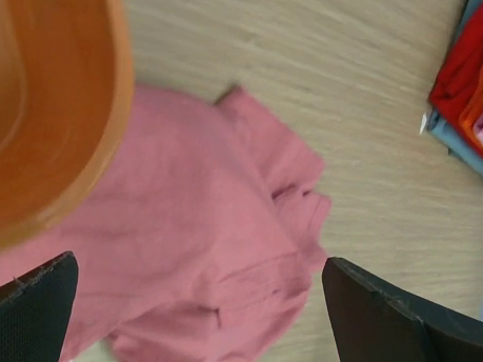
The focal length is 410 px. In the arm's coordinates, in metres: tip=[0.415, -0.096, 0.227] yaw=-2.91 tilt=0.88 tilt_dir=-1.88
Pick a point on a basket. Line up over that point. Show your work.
Basket: at (2, 113)
Going straight down, the gripper lands at: (64, 197)
Offset right in the image ≈ -0.042 m
Offset up in the image ≈ 0.062 m
Image right, in the arm's axes = (cos(yaw), sin(yaw)) = (cos(-2.91), sin(-2.91)) = (-0.973, -0.230)
Image up, in the arm's axes = (-sin(yaw), cos(yaw)) = (0.230, -0.973)
Move = offset right × image right + offset up × image up = -0.042 × (-0.973, -0.230) + 0.062 × (0.230, -0.973) = (0.055, -0.051) m
Target = tip + move = (0.415, -0.096) + (0.055, -0.051) = (0.470, -0.147) m
Length of the move = √(0.055² + (-0.051)²) = 0.075 m
Lined up before the move (within 0.02 m)? 0.075 ≥ 0.02, so no
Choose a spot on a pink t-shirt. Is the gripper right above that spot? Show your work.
Pink t-shirt: at (192, 260)
Going straight down, the gripper lands at: (64, 197)
Offset right in the image ≈ 0.086 m
Offset up in the image ≈ -0.051 m
Image right, in the arm's axes = (cos(yaw), sin(yaw)) = (cos(-2.91), sin(-2.91)) = (-0.973, -0.230)
Image up, in the arm's axes = (-sin(yaw), cos(yaw)) = (0.230, -0.973)
Move = offset right × image right + offset up × image up = 0.086 × (-0.973, -0.230) + (-0.051) × (0.230, -0.973) = (-0.095, 0.030) m
Target = tip + move = (0.415, -0.096) + (-0.095, 0.030) = (0.320, -0.066) m
Length of the move = √((-0.095)² + 0.030²) = 0.100 m
Lined up (within 0.02 m)? 0.100 ≥ 0.02, so no
